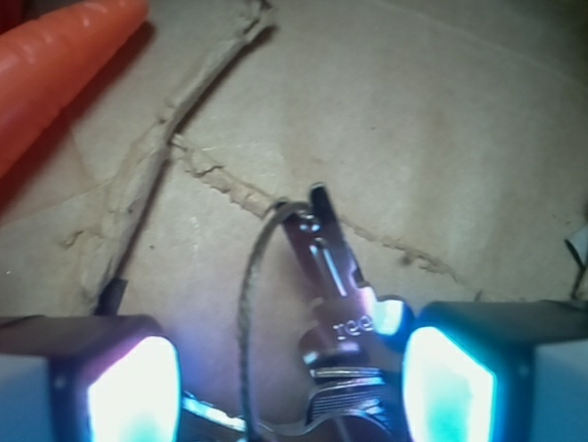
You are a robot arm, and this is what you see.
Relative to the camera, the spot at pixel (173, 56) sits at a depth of 0.076 metres.
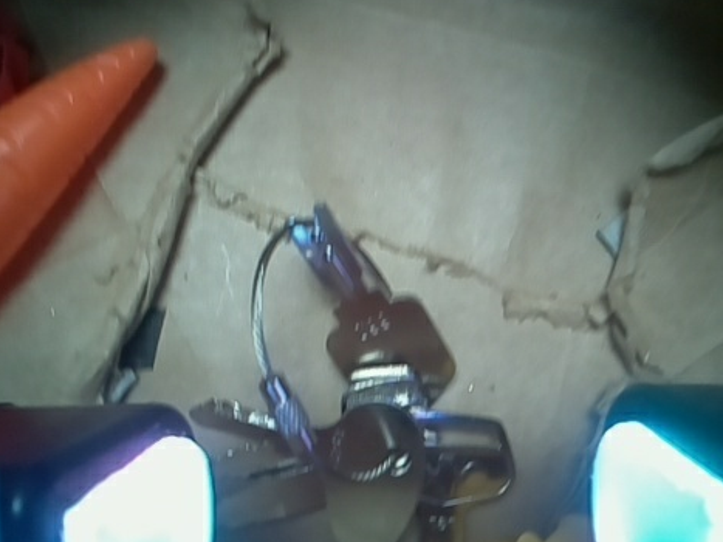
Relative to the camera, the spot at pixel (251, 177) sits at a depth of 0.120 metres.
